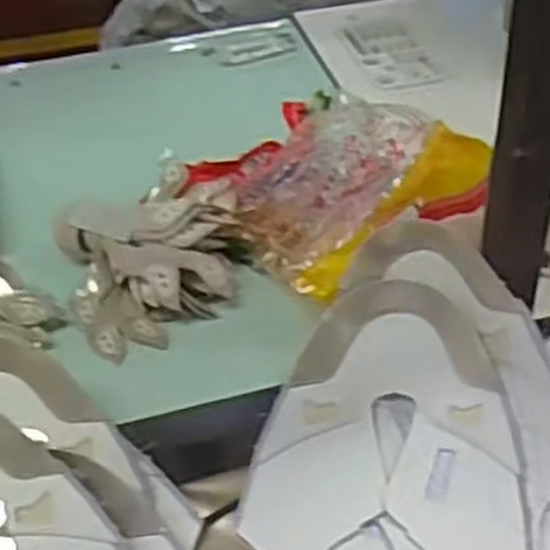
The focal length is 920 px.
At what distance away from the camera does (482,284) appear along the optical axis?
0.574m

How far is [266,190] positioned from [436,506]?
30.2cm

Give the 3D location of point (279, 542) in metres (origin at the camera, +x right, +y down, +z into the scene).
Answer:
(0.002, 0.158, 0.538)

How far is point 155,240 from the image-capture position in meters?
0.678

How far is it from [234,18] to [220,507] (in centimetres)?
85.8

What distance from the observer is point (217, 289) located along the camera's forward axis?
0.660 m

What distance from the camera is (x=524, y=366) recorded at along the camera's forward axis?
55.1cm

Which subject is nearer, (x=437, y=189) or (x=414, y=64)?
(x=437, y=189)

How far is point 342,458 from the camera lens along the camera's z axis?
576mm

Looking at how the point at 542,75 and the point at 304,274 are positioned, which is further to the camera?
the point at 304,274

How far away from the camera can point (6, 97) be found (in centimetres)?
94.3

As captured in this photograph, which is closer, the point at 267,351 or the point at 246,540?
the point at 246,540

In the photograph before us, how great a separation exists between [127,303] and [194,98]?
0.350 m

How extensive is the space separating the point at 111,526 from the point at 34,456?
0.204ft

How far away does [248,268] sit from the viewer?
0.698 meters

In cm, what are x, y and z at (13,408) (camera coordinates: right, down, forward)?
(-16.2, 8.3, 58.0)

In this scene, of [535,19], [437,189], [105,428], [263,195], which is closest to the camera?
[535,19]

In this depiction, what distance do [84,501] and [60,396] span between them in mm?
83

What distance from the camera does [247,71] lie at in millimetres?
956

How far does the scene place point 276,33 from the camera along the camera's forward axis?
3.321ft

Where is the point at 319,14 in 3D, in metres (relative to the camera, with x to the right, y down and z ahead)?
(0.050, -0.287, 1.047)

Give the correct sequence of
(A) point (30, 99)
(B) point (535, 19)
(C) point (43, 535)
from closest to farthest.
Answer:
(B) point (535, 19) < (C) point (43, 535) < (A) point (30, 99)
